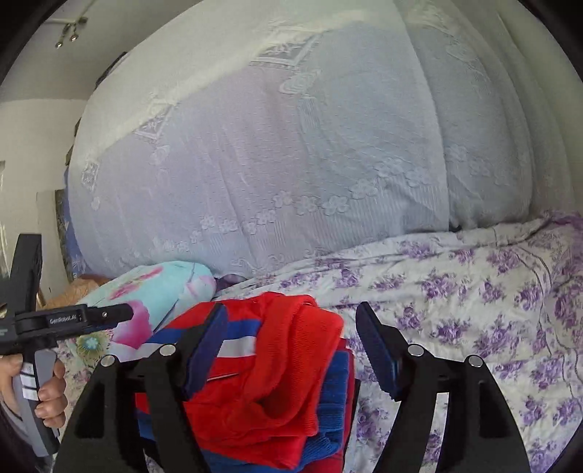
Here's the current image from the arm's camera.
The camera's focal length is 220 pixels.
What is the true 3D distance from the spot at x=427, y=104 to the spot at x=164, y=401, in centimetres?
about 47.9 cm
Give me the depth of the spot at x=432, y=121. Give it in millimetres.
about 293 mm
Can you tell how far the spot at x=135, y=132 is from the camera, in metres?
about 0.533 m
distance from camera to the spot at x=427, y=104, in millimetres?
about 287 mm
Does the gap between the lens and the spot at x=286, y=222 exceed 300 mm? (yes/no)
yes
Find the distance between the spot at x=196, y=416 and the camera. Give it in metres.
about 0.125 m
